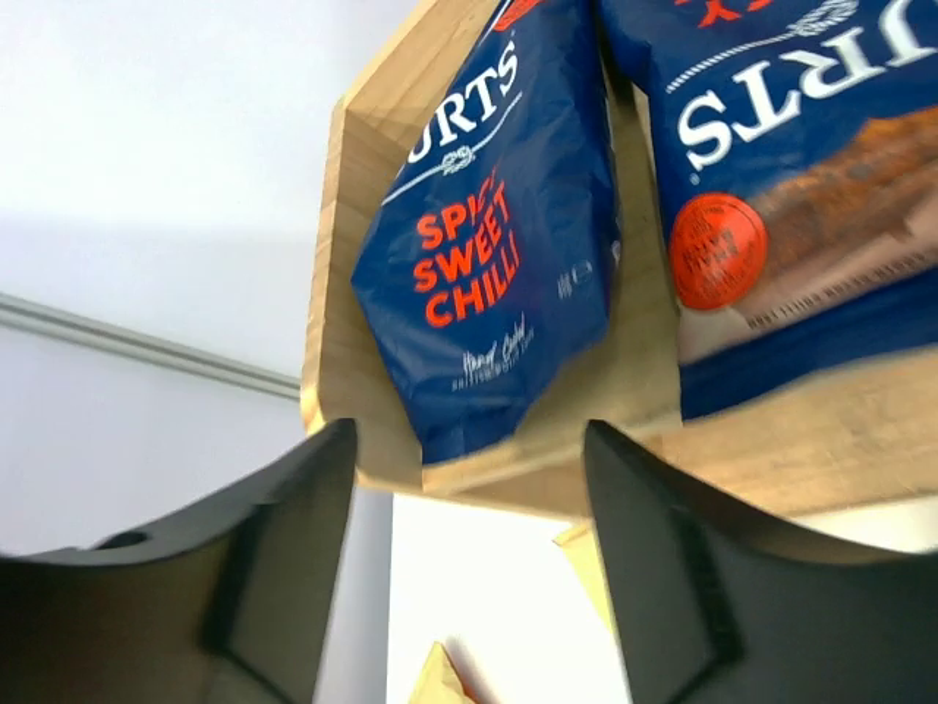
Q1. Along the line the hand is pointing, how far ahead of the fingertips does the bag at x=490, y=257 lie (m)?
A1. Close to 0.066 meters.

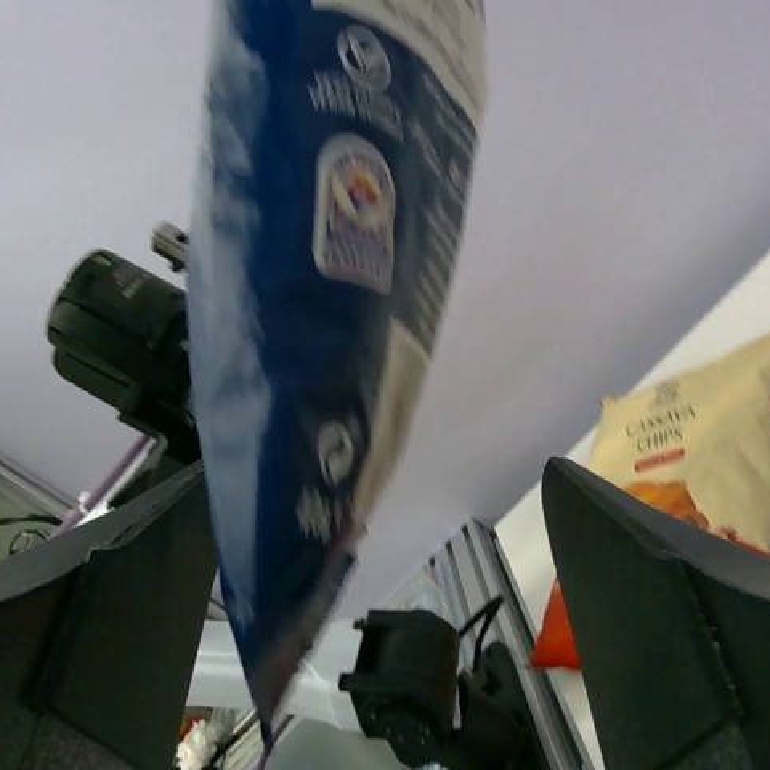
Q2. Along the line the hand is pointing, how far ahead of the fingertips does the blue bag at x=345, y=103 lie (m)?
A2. Close to 0.007 meters.

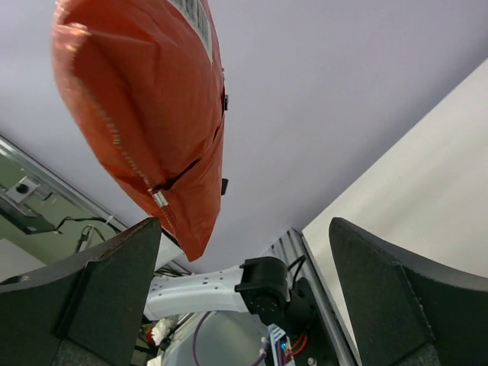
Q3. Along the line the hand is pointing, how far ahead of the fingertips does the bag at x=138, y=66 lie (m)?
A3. Close to 0.021 meters.

